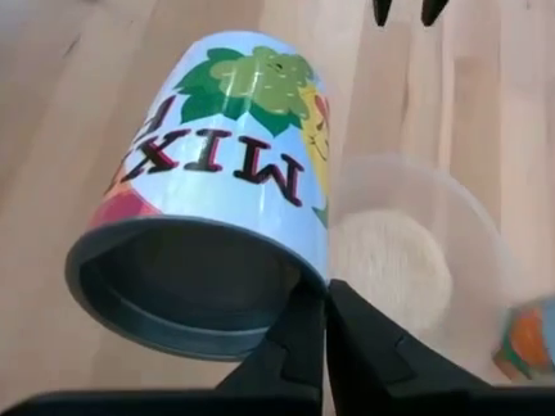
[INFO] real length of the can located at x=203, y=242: 108 mm
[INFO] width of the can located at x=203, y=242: 61 mm
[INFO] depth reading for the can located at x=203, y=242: 120 mm
